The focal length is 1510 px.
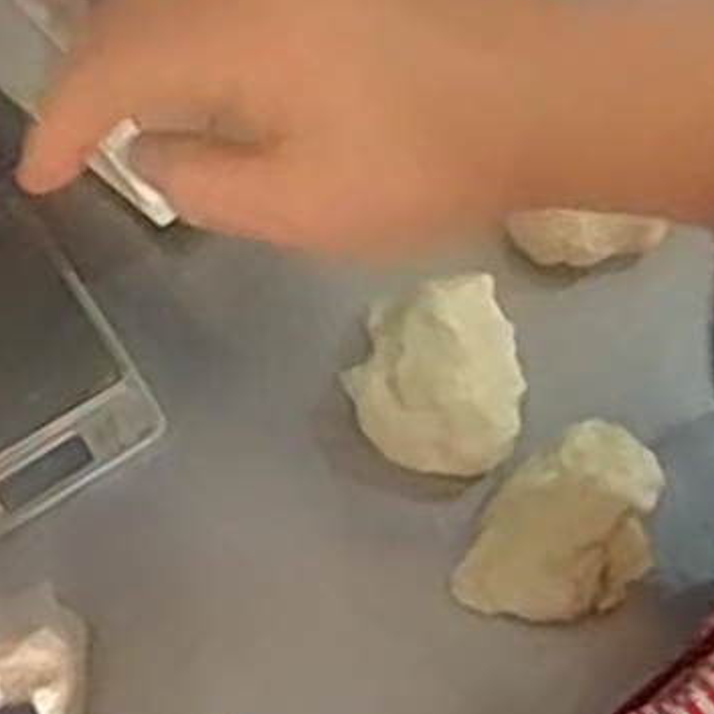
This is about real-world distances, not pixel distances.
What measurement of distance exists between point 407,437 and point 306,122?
250 millimetres

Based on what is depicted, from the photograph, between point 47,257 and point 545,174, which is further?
point 47,257

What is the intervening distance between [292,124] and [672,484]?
1.035ft

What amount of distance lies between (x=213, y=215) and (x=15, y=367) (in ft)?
0.86

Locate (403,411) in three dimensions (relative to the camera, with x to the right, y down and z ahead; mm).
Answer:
(18, 21, 579)

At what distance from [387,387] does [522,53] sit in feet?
0.83

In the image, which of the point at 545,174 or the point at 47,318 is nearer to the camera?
the point at 545,174

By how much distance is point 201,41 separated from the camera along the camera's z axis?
0.34m

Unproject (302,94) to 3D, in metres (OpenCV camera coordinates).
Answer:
(-0.012, -0.058, 0.344)

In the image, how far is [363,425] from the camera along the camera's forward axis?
600mm

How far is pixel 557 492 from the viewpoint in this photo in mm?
560

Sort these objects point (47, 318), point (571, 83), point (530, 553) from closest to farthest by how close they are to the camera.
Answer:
point (571, 83), point (530, 553), point (47, 318)

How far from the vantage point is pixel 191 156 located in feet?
1.20

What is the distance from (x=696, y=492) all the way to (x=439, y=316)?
0.13 m

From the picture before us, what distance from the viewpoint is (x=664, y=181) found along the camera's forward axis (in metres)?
0.34

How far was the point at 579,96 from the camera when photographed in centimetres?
34.0

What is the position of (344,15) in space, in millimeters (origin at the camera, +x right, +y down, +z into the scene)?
(-2, -75, 344)

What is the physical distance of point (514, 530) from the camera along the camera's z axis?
0.56 m

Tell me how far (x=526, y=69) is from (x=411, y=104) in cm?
2.7

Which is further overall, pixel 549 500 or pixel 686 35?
pixel 549 500

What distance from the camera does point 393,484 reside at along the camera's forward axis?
2.009 ft

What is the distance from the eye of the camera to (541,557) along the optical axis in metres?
0.55

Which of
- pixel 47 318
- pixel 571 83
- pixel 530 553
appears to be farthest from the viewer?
pixel 47 318
